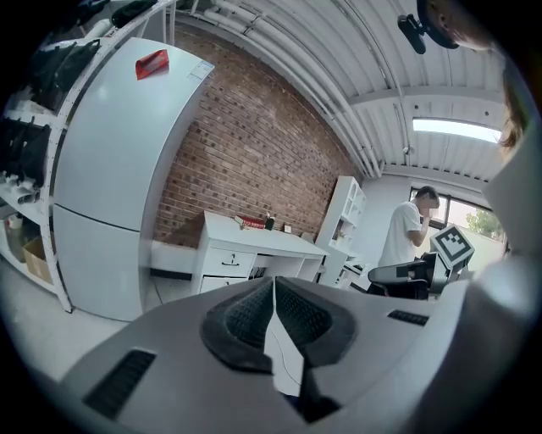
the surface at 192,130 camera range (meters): 0.84
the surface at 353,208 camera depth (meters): 2.04
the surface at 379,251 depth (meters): 1.99
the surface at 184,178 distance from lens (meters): 0.91
